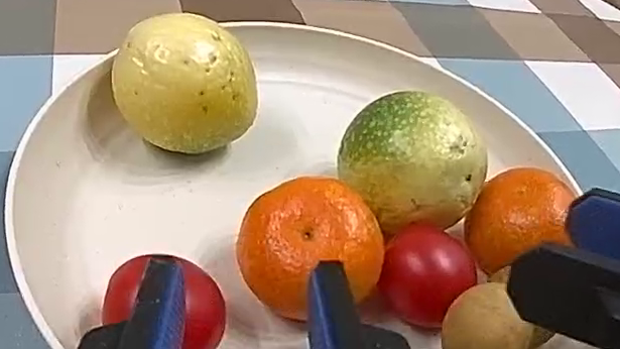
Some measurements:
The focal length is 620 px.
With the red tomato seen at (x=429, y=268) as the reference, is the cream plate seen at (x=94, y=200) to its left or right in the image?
left
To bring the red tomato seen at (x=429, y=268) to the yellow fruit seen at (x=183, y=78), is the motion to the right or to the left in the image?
left
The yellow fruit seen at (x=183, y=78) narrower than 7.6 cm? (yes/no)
yes
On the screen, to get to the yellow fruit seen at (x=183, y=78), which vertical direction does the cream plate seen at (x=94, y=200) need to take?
up
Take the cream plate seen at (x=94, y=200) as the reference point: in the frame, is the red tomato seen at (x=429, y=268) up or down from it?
down
